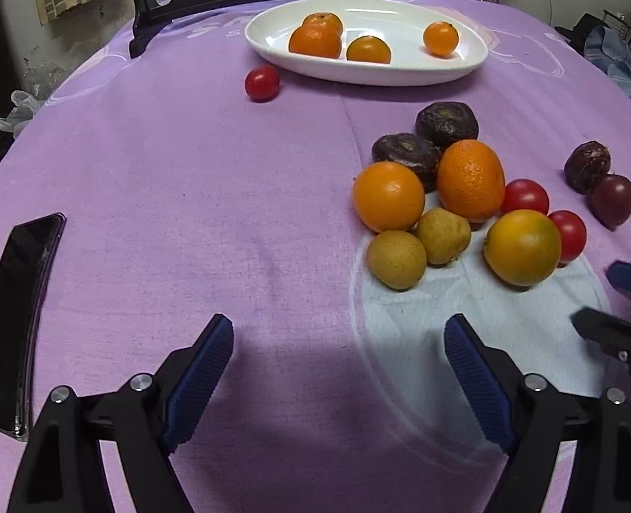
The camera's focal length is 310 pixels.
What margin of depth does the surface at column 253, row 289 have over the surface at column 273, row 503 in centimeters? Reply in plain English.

The depth gap between the surface at column 273, row 503 and the farther surface at column 253, row 289 is 5.0 centimeters.

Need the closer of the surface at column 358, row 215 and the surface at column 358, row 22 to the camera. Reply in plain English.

Between the surface at column 358, row 215 and the surface at column 358, row 22, the lens is nearest to the surface at column 358, row 215.

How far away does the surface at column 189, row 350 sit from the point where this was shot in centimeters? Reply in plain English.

In this image, the depth of the surface at column 189, row 350 is roughly 9.3 centimeters.

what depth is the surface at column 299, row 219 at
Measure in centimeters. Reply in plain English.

Looking through the camera, the surface at column 299, row 219 is about 16.5 centimeters away.

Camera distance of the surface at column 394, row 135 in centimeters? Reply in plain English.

Seen from the camera, the surface at column 394, row 135 lies at a depth of 17.1 centimeters.

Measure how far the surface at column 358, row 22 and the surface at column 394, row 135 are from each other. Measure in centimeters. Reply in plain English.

Going straight from the surface at column 358, row 22 to the surface at column 394, row 135 covers 26.6 centimeters.

